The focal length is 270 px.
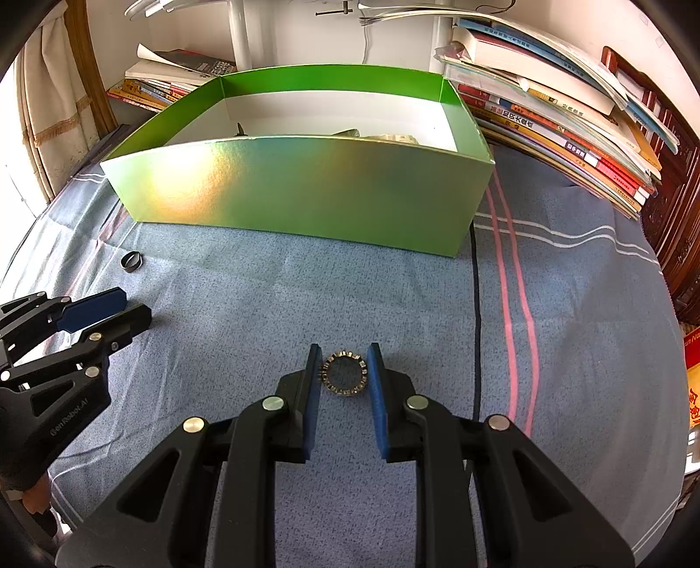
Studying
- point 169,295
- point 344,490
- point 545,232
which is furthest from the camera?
point 545,232

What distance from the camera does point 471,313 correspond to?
0.141 m

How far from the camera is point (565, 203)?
0.631 feet

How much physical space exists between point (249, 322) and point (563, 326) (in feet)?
0.629

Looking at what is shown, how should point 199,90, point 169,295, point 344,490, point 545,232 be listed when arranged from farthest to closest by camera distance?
point 199,90
point 545,232
point 169,295
point 344,490

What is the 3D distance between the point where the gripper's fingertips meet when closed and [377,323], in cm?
2.4

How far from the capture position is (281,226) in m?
0.167

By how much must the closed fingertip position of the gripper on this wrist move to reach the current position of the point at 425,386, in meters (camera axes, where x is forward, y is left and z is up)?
(-0.009, -0.037, -0.013)

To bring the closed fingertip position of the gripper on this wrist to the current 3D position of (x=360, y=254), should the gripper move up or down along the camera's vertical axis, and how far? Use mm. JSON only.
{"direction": "up", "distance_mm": 54}

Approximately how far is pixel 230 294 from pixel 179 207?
3.31 inches

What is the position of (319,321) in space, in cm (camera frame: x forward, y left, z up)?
(14.1, 1.4, -2.0)

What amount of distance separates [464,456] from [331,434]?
0.214ft

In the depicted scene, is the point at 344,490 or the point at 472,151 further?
the point at 472,151

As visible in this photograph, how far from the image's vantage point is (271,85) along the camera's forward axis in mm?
245

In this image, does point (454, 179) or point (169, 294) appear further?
point (169, 294)

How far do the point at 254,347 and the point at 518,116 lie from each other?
1.129 ft

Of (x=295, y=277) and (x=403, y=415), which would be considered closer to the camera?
(x=403, y=415)

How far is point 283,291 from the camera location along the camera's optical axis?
0.150 meters

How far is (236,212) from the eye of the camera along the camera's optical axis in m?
0.162

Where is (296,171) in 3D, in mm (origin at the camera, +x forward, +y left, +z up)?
(128, 25, 57)

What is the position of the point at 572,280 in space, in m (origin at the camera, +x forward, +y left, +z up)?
(0.146, -0.165, 0.003)

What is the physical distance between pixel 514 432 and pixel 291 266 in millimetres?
141

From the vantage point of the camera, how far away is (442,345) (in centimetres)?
13.2

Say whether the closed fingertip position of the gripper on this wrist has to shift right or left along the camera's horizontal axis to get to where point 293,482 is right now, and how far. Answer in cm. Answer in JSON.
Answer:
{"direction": "left", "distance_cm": 2.5}

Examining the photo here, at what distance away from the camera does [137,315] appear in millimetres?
123

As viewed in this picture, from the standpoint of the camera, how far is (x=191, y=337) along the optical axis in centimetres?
13.4

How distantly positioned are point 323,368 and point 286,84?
301mm
